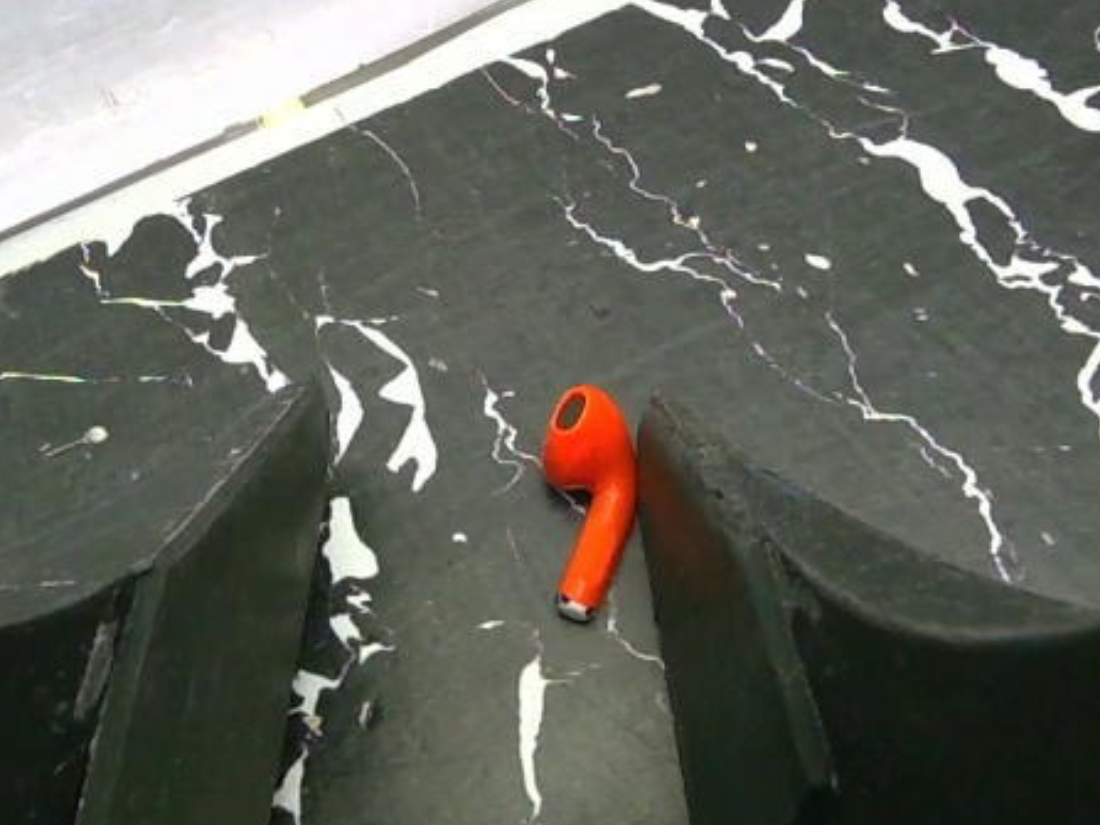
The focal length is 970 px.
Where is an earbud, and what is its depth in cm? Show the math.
Location: (586, 434)
Edges: (590, 387), (590, 619)
Size in pixels = 619 - 387 = 232 px
True size ≈ 3.4 cm
Distance = focal length × true size / size in pixels = 970 × 3.4 / 232 = 14.2 cm
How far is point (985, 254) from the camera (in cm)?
16.6
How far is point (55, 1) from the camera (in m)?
0.194
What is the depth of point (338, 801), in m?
0.127
